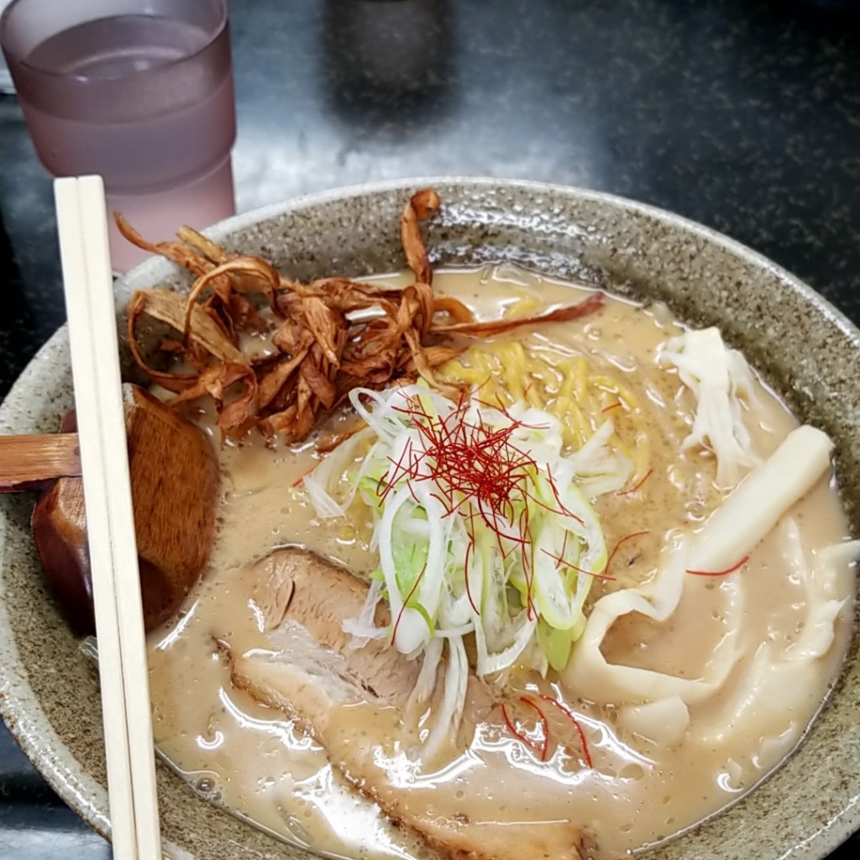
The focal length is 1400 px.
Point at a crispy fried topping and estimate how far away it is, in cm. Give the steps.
Location: (306, 329)
Edge pixels: (131, 339), (599, 306)
Span in the image = √((599 - 131)² + (339 - 306)²) = 469 px
Physical span ≈ 12.0 cm
Distance = focal length · physical span / span in the image = 1400 · 12.0 / 469 = 35.8 cm
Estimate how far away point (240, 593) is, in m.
0.329
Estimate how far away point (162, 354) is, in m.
0.366
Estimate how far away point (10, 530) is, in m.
0.312
